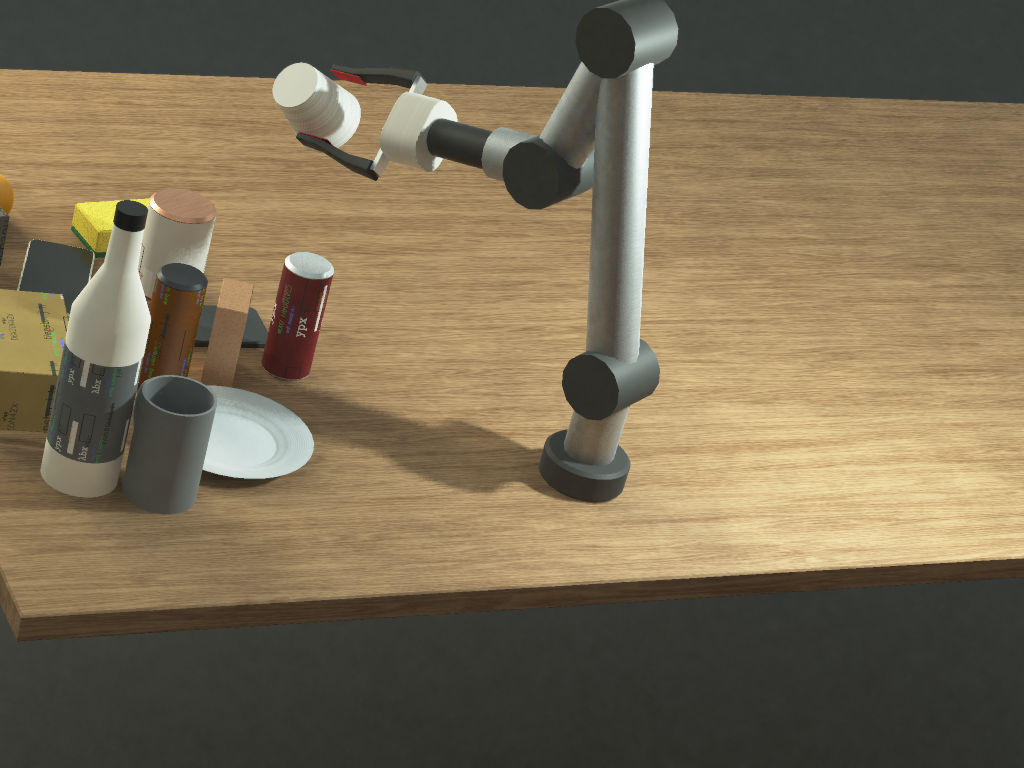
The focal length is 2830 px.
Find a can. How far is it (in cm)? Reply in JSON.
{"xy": [297, 316], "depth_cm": 297.9}
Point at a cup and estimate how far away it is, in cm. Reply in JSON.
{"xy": [316, 104], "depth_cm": 303.5}
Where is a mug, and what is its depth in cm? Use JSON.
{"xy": [168, 443], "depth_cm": 270.9}
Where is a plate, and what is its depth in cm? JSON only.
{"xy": [255, 437], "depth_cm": 290.4}
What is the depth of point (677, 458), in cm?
308.4
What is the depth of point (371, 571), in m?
2.753
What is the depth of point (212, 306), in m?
3.105
